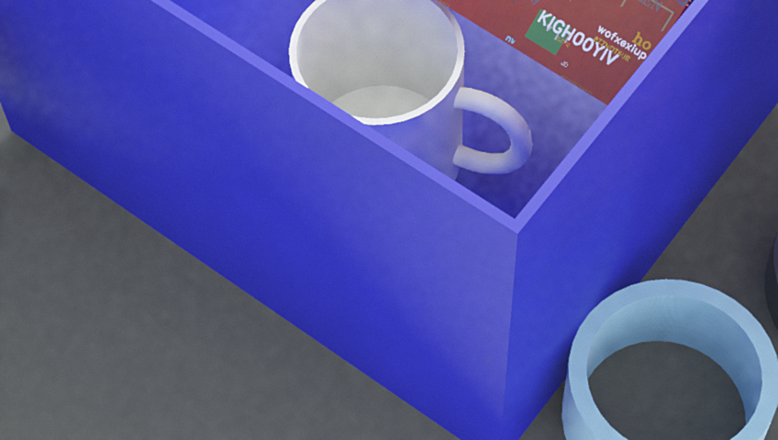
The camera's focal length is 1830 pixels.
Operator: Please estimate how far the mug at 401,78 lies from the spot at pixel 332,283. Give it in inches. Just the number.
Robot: 6.3
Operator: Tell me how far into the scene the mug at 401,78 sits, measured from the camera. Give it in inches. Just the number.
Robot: 35.8
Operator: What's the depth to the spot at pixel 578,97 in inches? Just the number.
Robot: 36.1
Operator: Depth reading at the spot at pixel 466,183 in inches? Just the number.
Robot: 35.2
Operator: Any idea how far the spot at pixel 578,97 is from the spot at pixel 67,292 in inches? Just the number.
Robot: 10.6
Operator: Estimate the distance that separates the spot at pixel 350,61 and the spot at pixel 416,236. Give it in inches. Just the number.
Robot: 8.7
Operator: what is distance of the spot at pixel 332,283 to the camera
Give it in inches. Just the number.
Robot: 31.0
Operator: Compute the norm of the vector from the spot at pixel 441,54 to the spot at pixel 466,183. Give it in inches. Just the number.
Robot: 2.7
